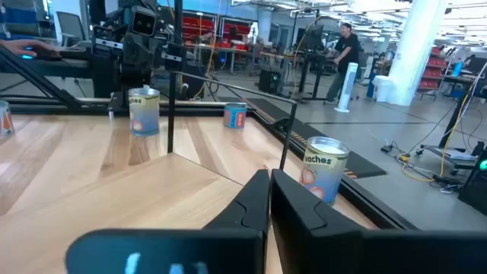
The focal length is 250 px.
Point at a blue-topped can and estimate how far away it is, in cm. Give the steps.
Pixel: (236, 109)
Edge pixels: (224, 114), (245, 116)
Apparent size = sqrt((245 - 224)^2 + (116 - 114)^2) = 21 px
Physical size ≈ 6.1 cm
Distance = focal length * physical size / apparent size = 250 * 6.1 / 21 = 72.6 cm
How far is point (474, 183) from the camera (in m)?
2.373
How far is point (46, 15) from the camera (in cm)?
311.2
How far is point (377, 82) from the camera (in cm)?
476.4
